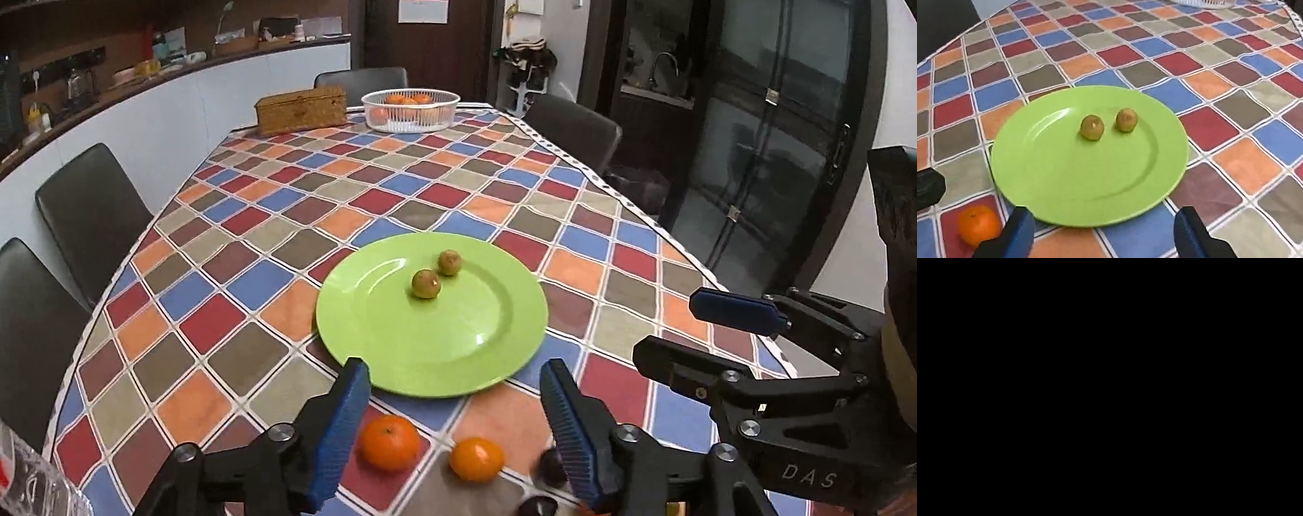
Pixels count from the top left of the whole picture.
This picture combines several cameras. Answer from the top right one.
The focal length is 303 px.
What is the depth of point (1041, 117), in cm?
37.6
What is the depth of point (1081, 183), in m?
0.306
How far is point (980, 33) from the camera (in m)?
0.677
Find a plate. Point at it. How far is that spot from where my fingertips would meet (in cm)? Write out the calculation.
Where the fingertips would meet: at (1107, 214), depth ≈ 12.9 cm
Plate: at (1080, 185), depth ≈ 30.4 cm
Ahead = object depth - fingertip depth = 30.4 - 12.9 = 17.5 cm
Right of the fingertips ≈ -2.5 cm
Down from the fingertips ≈ 1.9 cm
Straight-line distance = sqrt(ahead^2 + right^2 + down^2) = sqrt(17.5^2 + (-2.5)^2 + 1.9^2) = 17.8 cm
